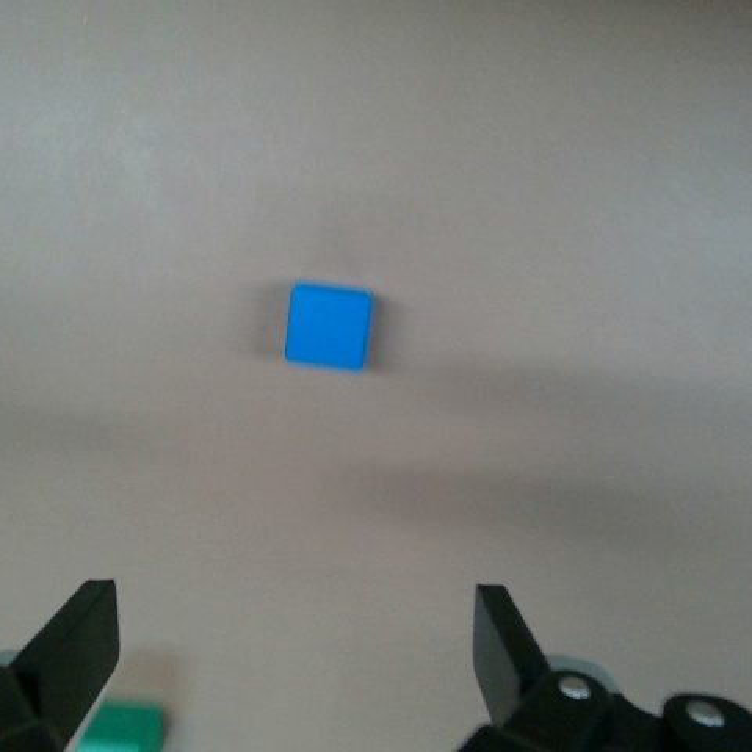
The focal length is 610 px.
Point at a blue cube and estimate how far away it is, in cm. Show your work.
Position in the image: (329, 326)
Edges: (288, 321), (370, 332)
Size in the image = sqrt((370 - 288)**2 + (332 - 321)**2) = 83 px
Real size ~ 5.0 cm
Depth = focal length * real size / size in the image = 610 * 5.0 / 83 = 36.7 cm
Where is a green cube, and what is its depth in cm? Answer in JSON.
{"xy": [126, 729], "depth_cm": 47.2}
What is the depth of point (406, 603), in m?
0.466
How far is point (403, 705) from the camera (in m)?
0.485
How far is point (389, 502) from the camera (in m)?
0.449
